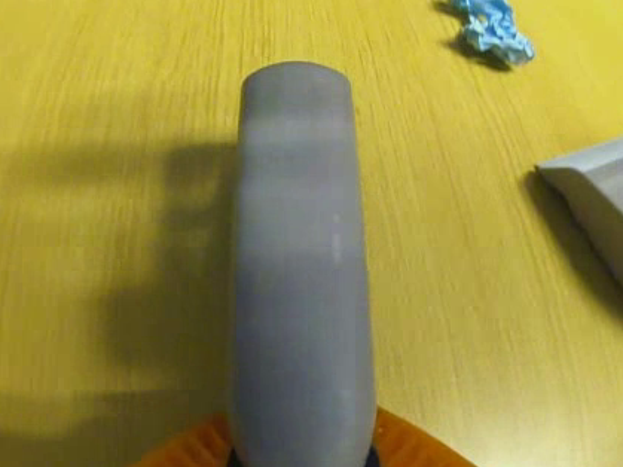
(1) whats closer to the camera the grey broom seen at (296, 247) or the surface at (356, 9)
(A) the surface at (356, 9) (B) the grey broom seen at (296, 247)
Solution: (B) the grey broom seen at (296, 247)
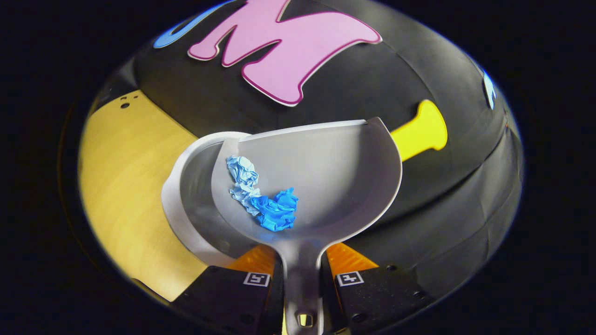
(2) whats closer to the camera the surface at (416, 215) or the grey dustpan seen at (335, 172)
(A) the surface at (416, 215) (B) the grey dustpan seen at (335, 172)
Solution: (B) the grey dustpan seen at (335, 172)
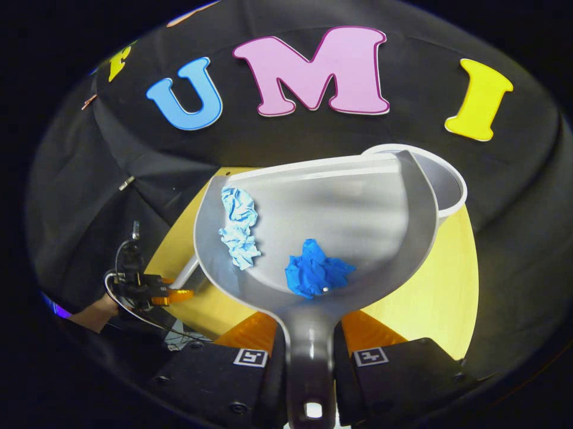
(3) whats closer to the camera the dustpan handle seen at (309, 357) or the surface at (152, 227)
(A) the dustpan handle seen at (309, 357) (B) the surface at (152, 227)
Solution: (A) the dustpan handle seen at (309, 357)
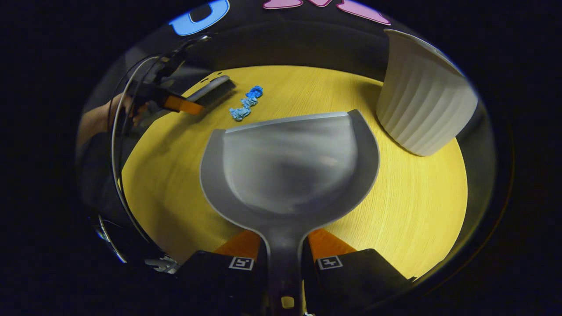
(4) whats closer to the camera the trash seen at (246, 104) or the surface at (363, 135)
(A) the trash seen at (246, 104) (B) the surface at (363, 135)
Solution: (B) the surface at (363, 135)
